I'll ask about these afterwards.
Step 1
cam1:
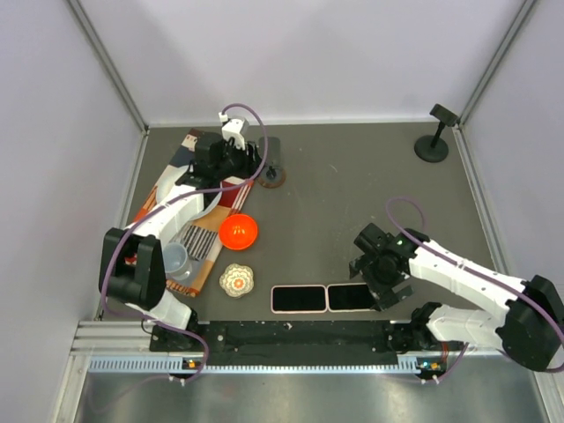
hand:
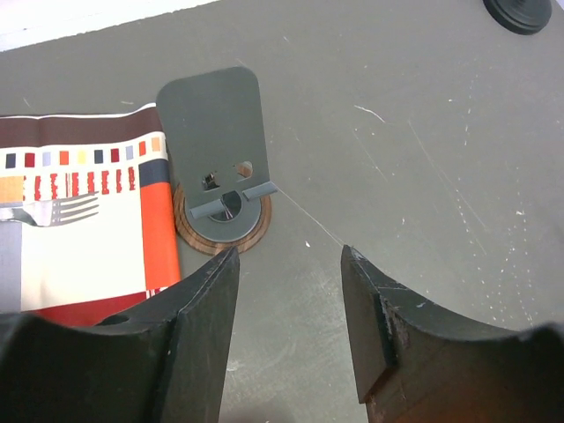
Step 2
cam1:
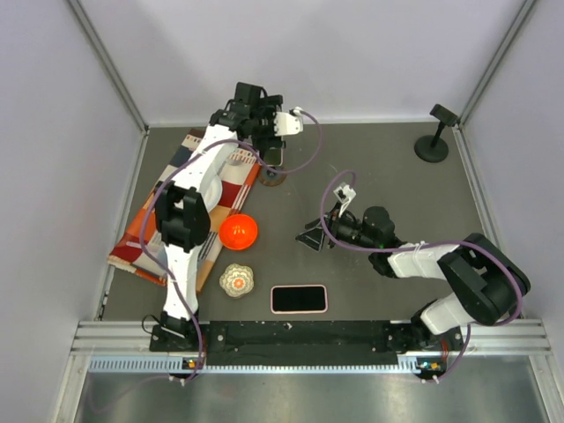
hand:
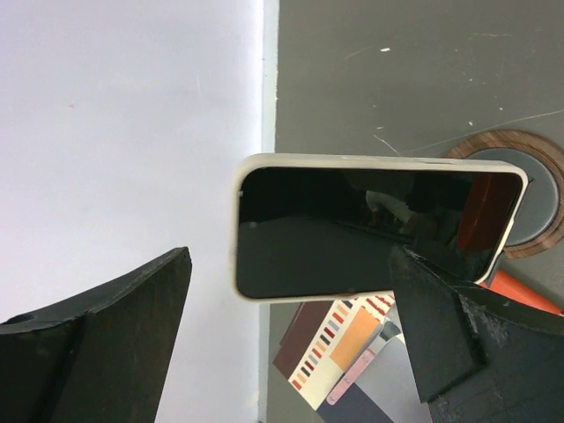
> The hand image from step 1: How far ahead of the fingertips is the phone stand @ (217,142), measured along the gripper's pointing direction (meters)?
About 0.109 metres.
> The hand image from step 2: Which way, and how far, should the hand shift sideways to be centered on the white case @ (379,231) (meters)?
0.044 metres right.
